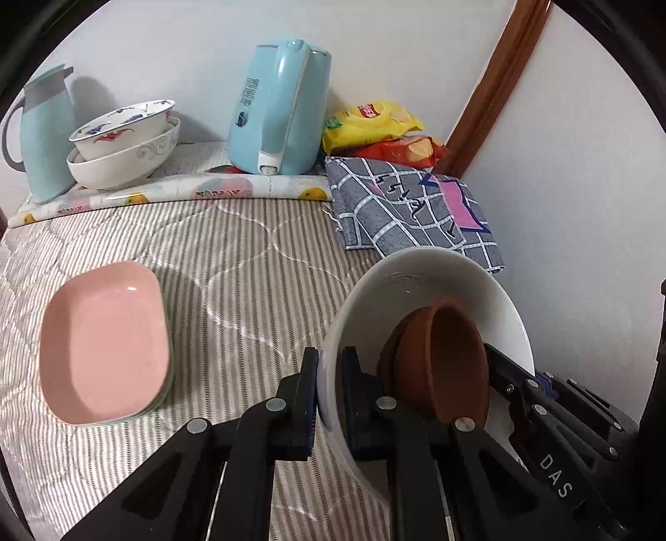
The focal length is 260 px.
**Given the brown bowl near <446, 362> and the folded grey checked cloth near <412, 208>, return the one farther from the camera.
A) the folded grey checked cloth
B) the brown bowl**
A) the folded grey checked cloth

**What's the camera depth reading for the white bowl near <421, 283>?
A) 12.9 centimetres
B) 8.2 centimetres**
A) 12.9 centimetres

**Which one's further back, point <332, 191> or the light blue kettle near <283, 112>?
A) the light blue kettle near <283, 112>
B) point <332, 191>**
B) point <332, 191>

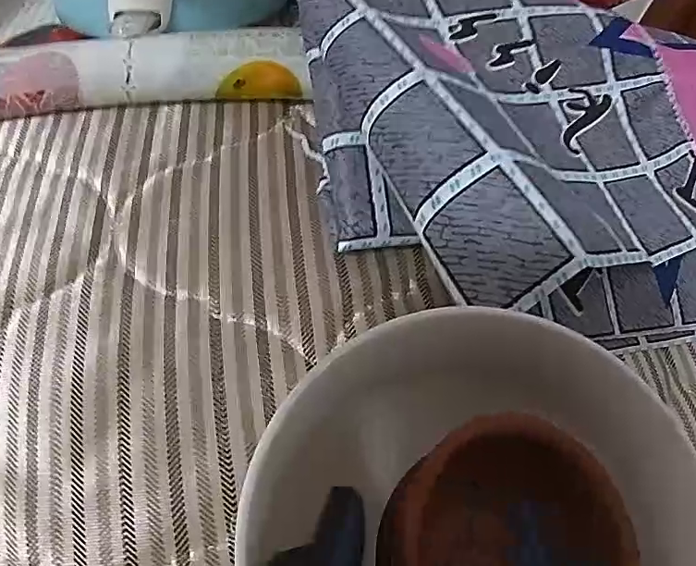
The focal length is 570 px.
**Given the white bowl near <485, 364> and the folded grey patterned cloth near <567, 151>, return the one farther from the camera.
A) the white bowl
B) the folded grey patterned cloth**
B) the folded grey patterned cloth

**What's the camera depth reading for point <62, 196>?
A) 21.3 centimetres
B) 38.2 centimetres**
A) 21.3 centimetres

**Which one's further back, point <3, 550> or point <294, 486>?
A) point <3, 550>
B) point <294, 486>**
A) point <3, 550>

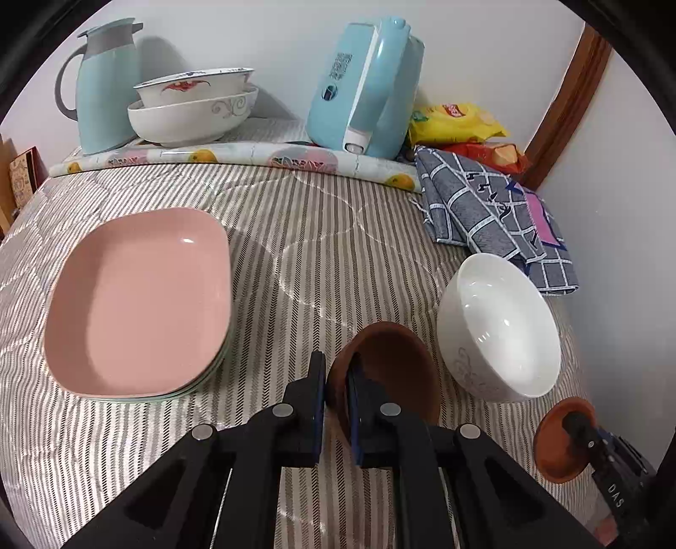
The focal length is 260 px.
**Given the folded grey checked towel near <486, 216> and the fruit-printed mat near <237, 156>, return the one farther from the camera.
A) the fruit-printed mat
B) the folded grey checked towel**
A) the fruit-printed mat

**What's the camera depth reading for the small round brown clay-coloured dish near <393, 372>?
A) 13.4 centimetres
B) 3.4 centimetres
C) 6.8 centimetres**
A) 13.4 centimetres

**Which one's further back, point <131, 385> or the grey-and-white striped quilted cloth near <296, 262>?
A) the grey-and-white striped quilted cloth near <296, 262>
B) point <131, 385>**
A) the grey-and-white striped quilted cloth near <296, 262>

